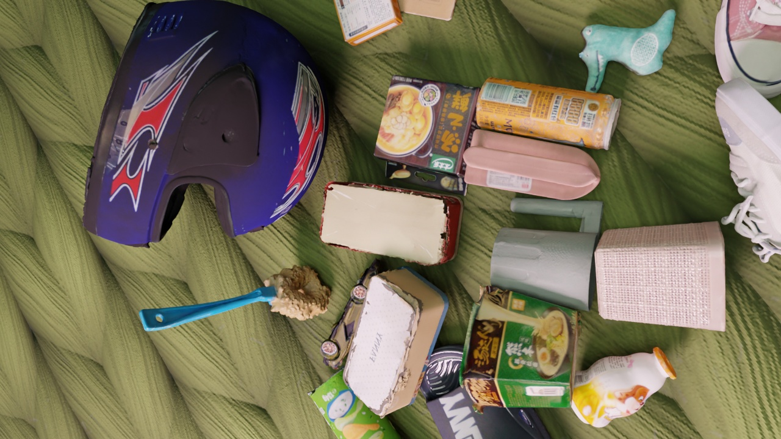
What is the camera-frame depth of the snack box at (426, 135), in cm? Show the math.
Opposite edges: (435, 81), (418, 184)
Actual size across the line of sight ~ 12.7 cm
Size in pixels = sqrt((435 - 418)**2 + (184 - 81)**2) = 104 px
Focal length ~ 560 px
Distance from the camera = focal length * actual size / size in pixels = 560 * 12.7 / 104 = 68.4 cm
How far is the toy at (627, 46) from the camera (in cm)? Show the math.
Opposite edges: (578, 56), (672, 38)
Actual size across the line of sight ~ 10.1 cm
Size in pixels = sqrt((672 - 578)**2 + (56 - 38)**2) = 96 px
Distance from the camera = focal length * actual size / size in pixels = 560 * 10.1 / 96 = 58.9 cm
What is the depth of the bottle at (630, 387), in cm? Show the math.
Opposite edges: (572, 410), (669, 362)
Actual size across the line of sight ~ 11.6 cm
Size in pixels = sqrt((669 - 572)**2 + (410 - 362)**2) = 108 px
Distance from the camera = focal length * actual size / size in pixels = 560 * 11.6 / 108 = 60.1 cm
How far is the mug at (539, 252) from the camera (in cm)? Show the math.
Opposite edges: (546, 198), (546, 301)
Actual size across the line of sight ~ 11.4 cm
Size in pixels = 301 - 198 = 103 px
Distance from the camera = focal length * actual size / size in pixels = 560 * 11.4 / 103 = 62.0 cm
